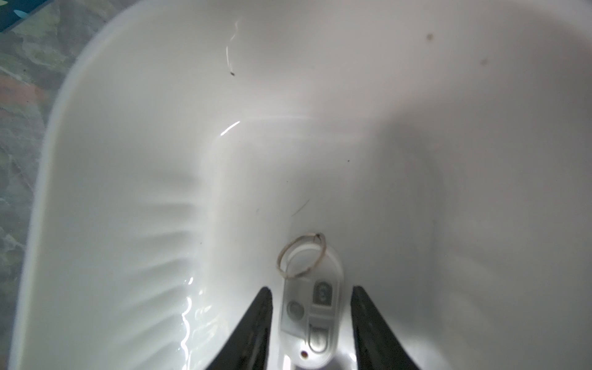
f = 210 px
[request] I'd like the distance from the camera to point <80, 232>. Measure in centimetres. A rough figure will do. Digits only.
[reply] 8
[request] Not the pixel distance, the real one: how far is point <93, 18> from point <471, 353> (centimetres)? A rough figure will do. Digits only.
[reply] 31
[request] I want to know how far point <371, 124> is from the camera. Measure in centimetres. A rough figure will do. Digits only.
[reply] 10
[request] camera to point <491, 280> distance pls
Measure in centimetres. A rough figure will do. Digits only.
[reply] 9
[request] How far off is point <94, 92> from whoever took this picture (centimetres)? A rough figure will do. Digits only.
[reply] 7
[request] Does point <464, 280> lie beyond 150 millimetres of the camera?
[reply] No.
